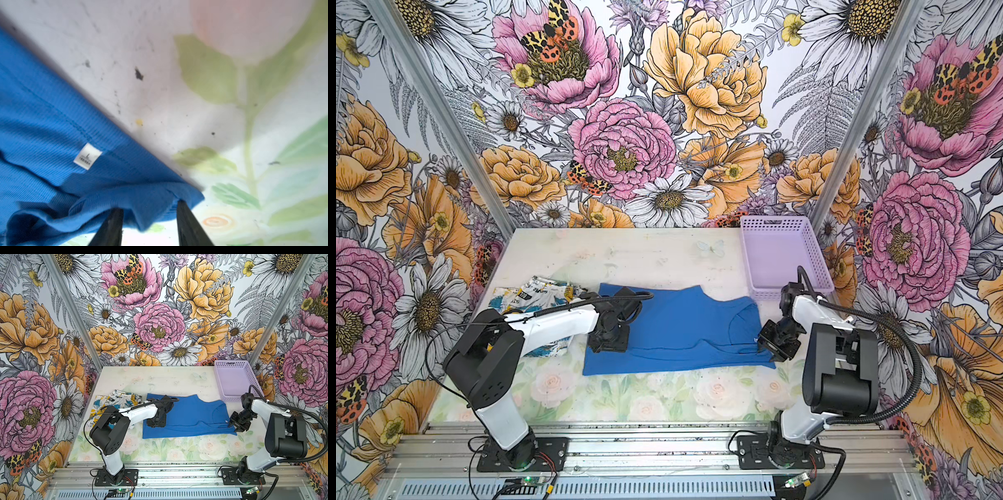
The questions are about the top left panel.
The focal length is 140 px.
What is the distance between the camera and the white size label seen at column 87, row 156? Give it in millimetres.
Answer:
94 mm
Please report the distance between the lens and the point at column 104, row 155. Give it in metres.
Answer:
0.094 m
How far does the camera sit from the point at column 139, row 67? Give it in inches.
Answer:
2.6 in
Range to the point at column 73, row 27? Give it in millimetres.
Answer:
59 mm
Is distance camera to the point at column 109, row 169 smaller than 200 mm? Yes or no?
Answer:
yes
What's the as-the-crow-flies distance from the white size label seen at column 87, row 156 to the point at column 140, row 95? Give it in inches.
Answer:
2.3 in
